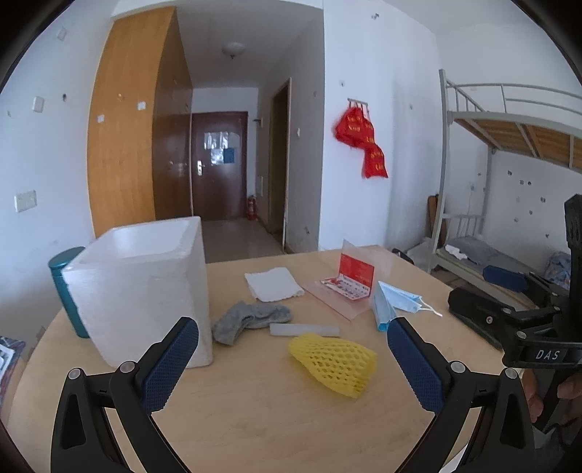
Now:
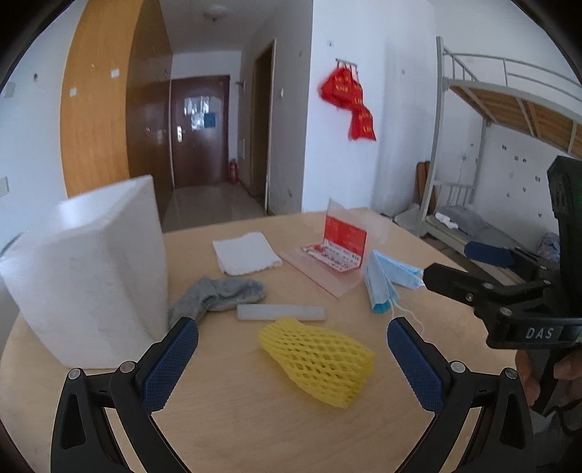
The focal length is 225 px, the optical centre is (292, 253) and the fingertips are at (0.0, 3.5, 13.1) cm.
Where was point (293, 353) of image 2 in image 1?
[315, 354]
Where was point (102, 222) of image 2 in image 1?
[179, 253]
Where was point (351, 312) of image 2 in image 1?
[360, 331]
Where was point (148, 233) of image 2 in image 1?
[200, 263]
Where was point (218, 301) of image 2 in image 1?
[254, 321]
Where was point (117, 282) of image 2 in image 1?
[188, 298]
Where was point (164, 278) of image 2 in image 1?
[207, 300]
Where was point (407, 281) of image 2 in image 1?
[408, 306]
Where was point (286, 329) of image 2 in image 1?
[310, 339]
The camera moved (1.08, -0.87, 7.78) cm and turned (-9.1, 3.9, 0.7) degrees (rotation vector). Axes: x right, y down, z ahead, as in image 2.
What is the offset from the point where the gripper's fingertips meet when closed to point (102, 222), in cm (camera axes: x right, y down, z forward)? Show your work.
Same point in image 1: (179, 253)
Lens distortion: too large to triangulate
Depth by eye ≈ 11.5 cm
Right of the camera ≈ -13.4 cm
Down from the camera ≈ -2.1 cm
Offset = (right, down, depth) - fingertips = (-13.4, -2.1, 11.5) - (0.0, 3.5, 13.1) = (-13.4, -5.6, -1.6) cm
Between the fingers? no
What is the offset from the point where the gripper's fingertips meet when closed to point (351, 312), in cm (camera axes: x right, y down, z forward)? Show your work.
Same point in image 1: (360, 331)
Lens distortion: too large to triangulate
Depth by eye ≈ 27.7 cm
Right of the camera ≈ 7.6 cm
Down from the camera ≈ 7.7 cm
Offset = (right, down, depth) - fingertips = (7.6, 7.7, 27.7) - (0.0, 3.5, 13.1) = (7.6, 4.2, 14.6) cm
Between the fingers? no
